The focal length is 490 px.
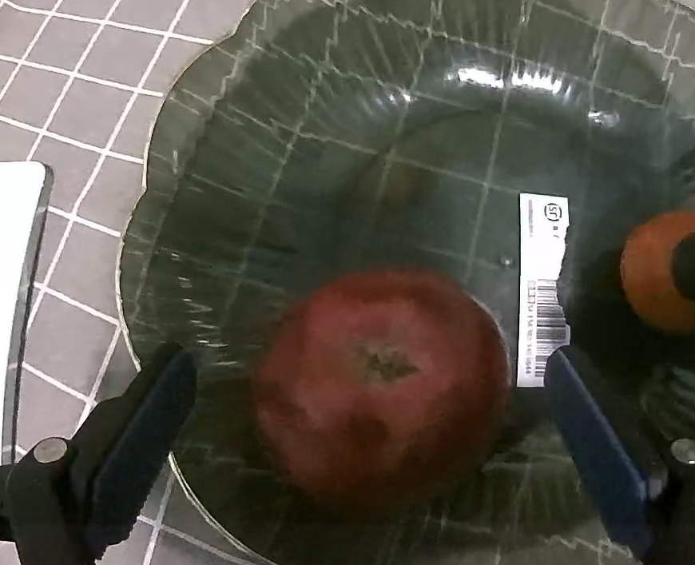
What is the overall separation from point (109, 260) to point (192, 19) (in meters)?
0.12

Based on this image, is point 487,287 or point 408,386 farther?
point 487,287

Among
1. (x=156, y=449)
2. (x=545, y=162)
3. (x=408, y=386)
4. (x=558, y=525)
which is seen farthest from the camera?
(x=545, y=162)

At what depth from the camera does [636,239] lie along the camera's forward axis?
14.1cm

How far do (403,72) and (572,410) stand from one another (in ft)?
0.47

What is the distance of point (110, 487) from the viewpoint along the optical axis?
7.1 cm

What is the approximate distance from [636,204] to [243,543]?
18.6 centimetres

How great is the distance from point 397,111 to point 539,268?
8.1 centimetres

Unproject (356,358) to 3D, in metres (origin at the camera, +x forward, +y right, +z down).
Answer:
(0.111, 0.002, 0.017)

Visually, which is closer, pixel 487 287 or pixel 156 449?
pixel 156 449

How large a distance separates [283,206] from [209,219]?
0.03 metres

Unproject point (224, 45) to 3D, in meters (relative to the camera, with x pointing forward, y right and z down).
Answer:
(0.149, -0.043, -0.079)

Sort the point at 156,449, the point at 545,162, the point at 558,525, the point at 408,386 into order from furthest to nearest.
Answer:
the point at 545,162 → the point at 558,525 → the point at 408,386 → the point at 156,449

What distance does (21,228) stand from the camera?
0.553 ft

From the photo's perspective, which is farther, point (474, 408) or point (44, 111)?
point (44, 111)

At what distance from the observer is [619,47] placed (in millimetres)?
164

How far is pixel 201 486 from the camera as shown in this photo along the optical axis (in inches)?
4.68

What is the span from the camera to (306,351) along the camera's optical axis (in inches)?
4.43

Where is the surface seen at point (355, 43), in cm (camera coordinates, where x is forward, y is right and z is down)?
(17.3, 0.2, -9.2)

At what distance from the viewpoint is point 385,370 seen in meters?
0.11

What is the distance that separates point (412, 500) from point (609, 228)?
0.428 ft

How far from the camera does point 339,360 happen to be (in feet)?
0.36

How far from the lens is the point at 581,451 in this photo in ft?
0.28
